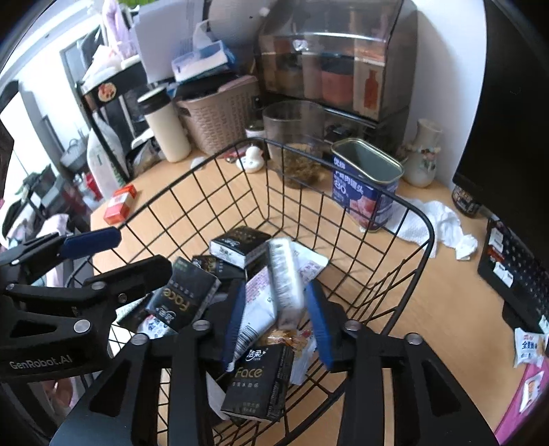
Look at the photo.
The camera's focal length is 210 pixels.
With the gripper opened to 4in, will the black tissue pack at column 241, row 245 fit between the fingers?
Yep.
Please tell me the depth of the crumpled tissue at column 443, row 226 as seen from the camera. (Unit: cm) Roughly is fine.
Roughly 24cm from the viewpoint.
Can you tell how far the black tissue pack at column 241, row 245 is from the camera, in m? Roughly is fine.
The camera is 0.22m from the black tissue pack at column 241, row 245.
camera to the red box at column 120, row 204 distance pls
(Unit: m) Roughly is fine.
Approximately 0.34m.
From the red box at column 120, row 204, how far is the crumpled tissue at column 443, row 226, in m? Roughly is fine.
Straight line: 0.57m.
